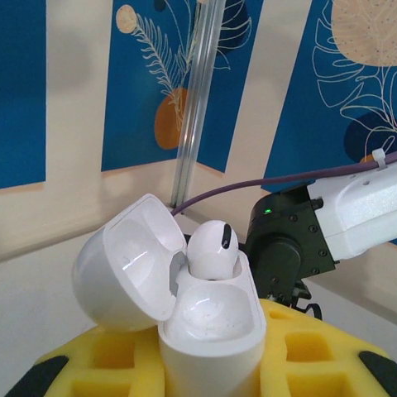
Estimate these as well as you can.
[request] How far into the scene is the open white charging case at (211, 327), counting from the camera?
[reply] 62 millimetres
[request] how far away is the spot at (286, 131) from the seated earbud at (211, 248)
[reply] 707 millimetres
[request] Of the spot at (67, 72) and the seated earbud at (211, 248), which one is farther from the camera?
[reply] the spot at (67, 72)
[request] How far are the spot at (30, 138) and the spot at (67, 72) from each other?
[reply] 132 millimetres
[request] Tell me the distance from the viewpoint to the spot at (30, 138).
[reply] 568 millimetres
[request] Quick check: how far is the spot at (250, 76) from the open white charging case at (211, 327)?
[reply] 781 millimetres
